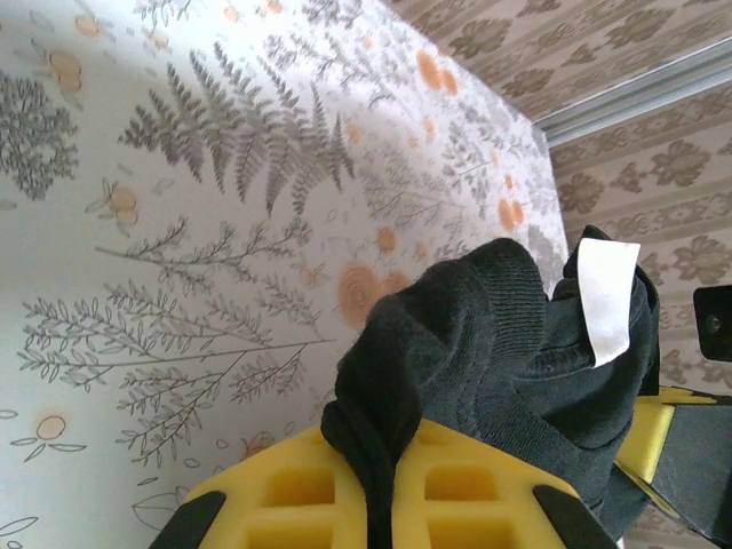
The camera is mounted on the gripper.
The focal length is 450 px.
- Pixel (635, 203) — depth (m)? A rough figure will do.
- 0.66 metres
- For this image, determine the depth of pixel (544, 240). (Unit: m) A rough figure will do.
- 0.60 metres
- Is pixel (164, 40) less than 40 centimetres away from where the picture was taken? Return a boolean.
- true
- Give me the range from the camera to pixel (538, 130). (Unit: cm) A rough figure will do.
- 67 centimetres
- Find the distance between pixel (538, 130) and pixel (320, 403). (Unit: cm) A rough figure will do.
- 59 centimetres
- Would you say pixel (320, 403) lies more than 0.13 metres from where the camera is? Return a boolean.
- true
